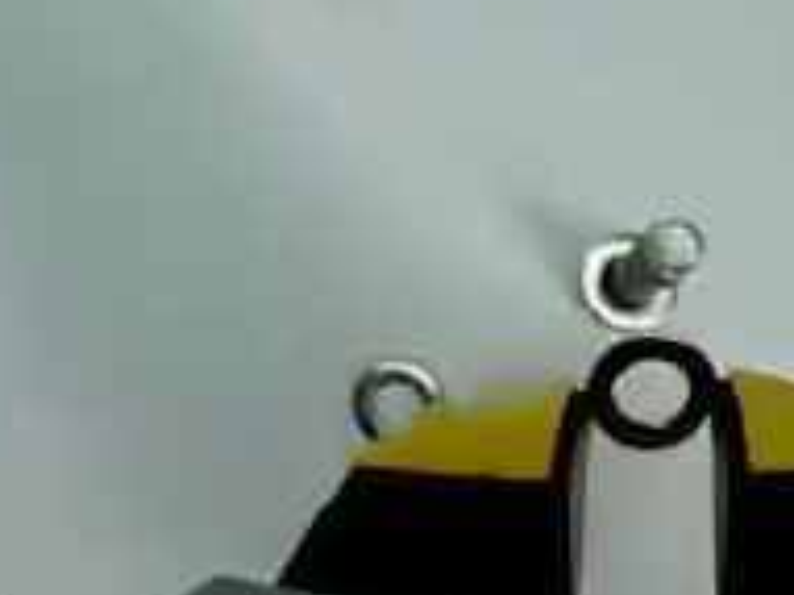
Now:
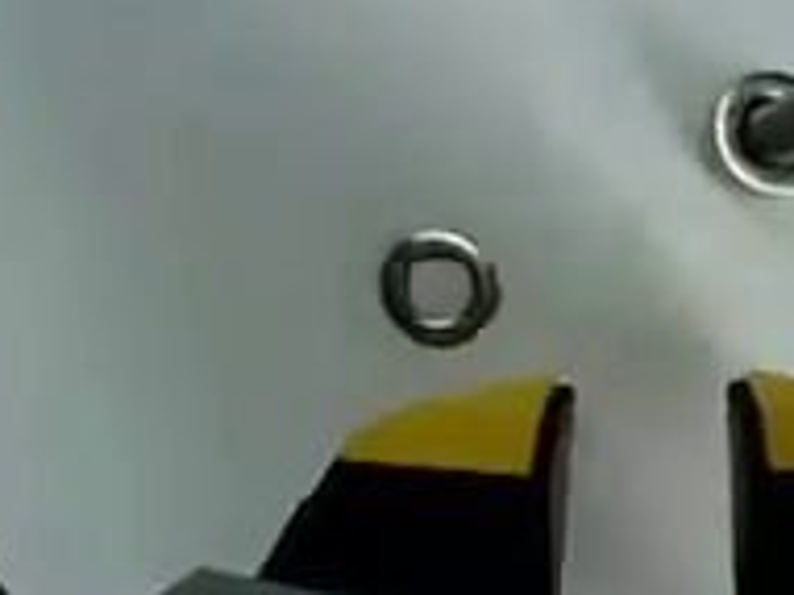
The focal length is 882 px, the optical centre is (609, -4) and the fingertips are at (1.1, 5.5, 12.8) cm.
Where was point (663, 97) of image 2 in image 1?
[546, 255]
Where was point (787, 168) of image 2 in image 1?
[638, 306]
